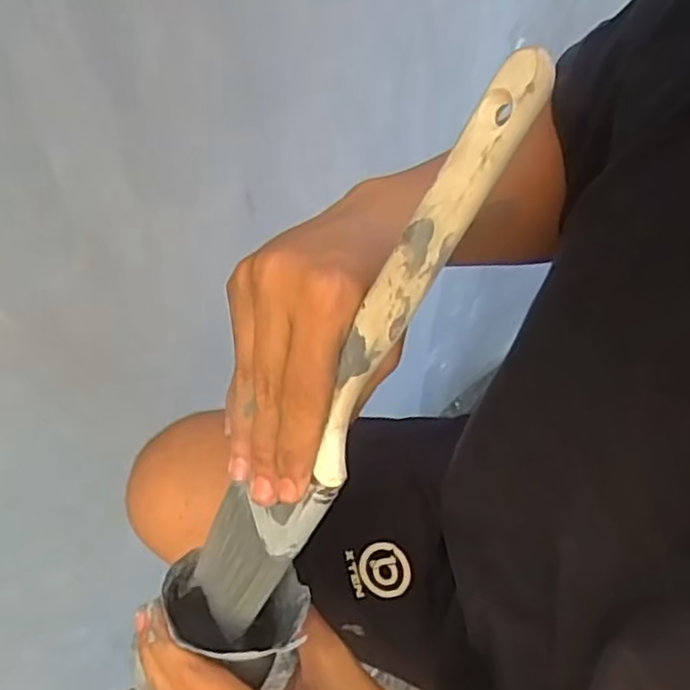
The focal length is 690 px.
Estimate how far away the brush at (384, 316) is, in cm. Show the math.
Edge pixels: (555, 66), (209, 606)
Actual size across the line of sight ≈ 26.7 cm
Size in the image = √((555 − 209)² + (606 − 66)²) = 641 px
Distance = focal length × actual size ÷ size in the image = 690 × 26.7 ÷ 641 = 28.7 cm
